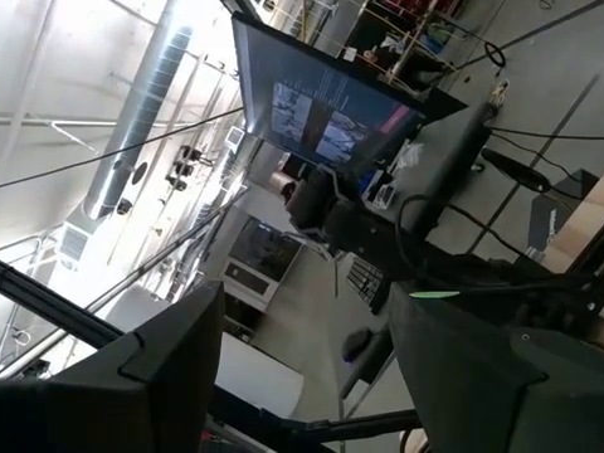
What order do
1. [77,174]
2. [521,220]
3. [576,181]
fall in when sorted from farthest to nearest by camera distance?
[77,174] → [521,220] → [576,181]

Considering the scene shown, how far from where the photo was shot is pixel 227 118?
5.04 metres

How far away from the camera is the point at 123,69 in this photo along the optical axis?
11.674ft

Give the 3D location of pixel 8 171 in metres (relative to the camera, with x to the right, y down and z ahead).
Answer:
(-2.165, -0.405, 2.824)

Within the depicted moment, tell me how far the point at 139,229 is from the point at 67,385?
485.5 cm

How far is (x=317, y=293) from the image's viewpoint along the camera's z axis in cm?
505.0

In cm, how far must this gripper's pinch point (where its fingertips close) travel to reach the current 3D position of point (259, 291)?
511.5

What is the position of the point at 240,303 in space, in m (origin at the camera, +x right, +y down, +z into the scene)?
(-0.778, 0.976, 5.114)

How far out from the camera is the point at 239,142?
504.8 cm

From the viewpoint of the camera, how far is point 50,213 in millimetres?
3495

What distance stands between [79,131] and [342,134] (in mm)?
3123

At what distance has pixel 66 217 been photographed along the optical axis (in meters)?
3.71

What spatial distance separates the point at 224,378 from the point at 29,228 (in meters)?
2.47

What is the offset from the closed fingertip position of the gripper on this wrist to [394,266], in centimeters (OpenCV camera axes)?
(9.3, 2.2, 32.3)

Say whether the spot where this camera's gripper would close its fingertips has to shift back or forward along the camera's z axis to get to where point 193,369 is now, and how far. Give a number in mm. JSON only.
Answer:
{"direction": "back", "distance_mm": 33}

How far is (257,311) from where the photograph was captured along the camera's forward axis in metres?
5.13

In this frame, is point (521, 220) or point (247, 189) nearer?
point (521, 220)

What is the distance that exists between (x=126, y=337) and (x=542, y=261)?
0.78m

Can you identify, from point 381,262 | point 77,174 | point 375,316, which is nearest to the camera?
point 381,262

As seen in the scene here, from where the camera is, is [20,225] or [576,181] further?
[20,225]

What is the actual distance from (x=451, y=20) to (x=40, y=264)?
5.19 metres

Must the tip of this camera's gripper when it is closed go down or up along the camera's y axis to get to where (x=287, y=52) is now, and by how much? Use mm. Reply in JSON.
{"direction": "up", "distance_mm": 363}

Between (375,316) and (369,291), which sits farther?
(369,291)

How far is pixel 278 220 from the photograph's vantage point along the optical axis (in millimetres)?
5184

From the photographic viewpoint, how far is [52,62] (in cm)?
273.8

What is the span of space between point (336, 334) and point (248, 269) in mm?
3926

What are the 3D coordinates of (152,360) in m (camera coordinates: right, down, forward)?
(-0.024, 0.021, 0.063)
